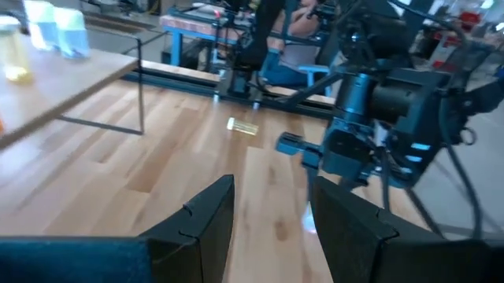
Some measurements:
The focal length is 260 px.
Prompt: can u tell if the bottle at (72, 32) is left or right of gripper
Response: Left.

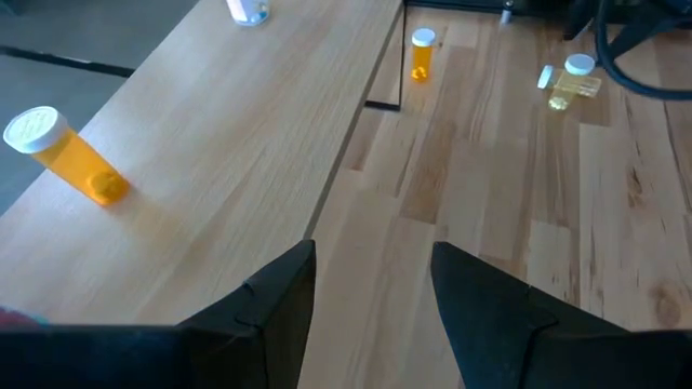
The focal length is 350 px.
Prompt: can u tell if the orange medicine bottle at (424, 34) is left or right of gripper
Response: Right.

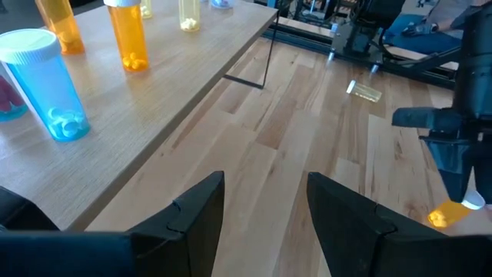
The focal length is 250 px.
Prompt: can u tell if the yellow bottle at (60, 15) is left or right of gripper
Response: Left.

